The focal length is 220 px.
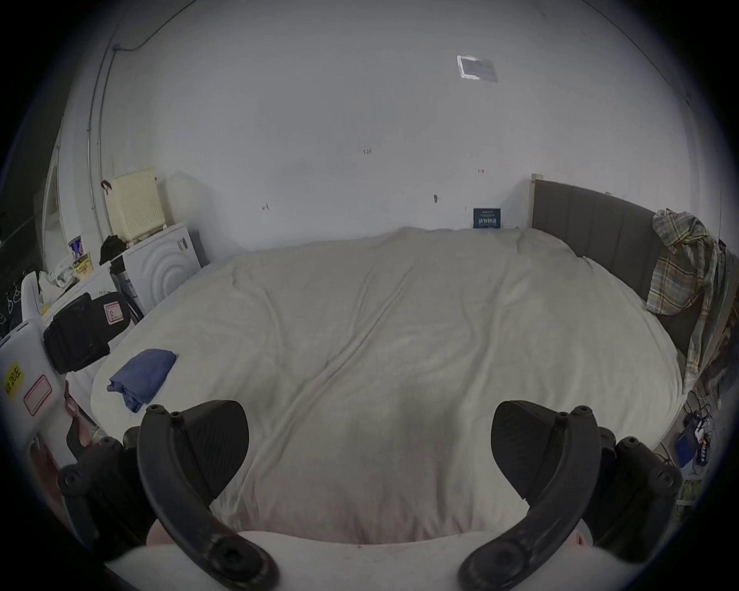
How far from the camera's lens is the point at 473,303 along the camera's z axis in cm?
50.3

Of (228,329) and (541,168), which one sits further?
(541,168)

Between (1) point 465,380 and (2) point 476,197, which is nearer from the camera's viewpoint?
(1) point 465,380

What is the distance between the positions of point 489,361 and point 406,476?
0.811ft

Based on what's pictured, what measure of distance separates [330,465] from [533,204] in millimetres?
1413

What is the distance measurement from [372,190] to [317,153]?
366 mm

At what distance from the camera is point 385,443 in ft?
0.866

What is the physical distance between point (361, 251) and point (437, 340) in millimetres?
585

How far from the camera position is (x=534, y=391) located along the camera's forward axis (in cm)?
27.6

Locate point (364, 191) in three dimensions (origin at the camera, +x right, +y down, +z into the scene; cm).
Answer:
(-2.5, -55.9, 108.2)

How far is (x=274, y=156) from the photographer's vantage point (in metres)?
0.992

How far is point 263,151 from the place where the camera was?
3.200 feet

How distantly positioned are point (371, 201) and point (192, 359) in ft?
3.496

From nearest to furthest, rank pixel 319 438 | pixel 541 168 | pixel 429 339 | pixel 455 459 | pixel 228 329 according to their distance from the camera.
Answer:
pixel 455 459 → pixel 319 438 → pixel 429 339 → pixel 228 329 → pixel 541 168

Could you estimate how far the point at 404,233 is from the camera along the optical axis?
106.4 centimetres

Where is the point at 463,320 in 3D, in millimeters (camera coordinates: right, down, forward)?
(211, 55, 459)

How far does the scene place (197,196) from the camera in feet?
3.612

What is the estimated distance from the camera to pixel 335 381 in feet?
1.209

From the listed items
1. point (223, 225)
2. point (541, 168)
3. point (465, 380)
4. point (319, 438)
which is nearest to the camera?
point (319, 438)

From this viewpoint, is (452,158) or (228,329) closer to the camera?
(228,329)

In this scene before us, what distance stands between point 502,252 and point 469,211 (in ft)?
1.564

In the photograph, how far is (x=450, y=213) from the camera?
3.642ft

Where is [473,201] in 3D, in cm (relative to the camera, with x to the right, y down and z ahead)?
(58.3, -52.4, 106.0)
